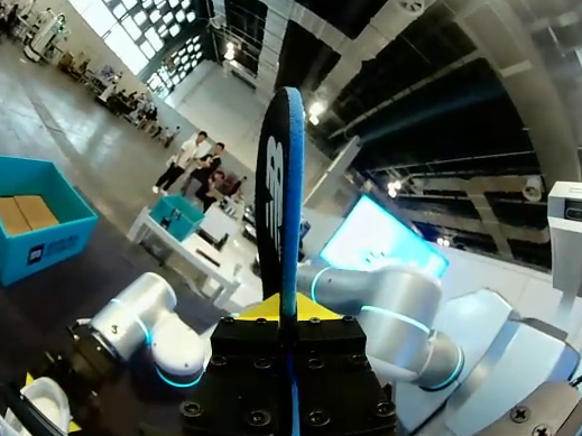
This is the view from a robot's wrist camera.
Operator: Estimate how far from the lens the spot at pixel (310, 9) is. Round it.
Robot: 388 cm.
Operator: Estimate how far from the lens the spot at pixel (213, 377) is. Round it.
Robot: 6 cm.
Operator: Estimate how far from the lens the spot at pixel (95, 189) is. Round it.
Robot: 226 cm.
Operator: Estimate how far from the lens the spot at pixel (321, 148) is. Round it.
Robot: 808 cm.
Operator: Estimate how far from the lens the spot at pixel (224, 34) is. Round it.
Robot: 643 cm.
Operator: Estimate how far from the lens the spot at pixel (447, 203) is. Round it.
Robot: 641 cm.
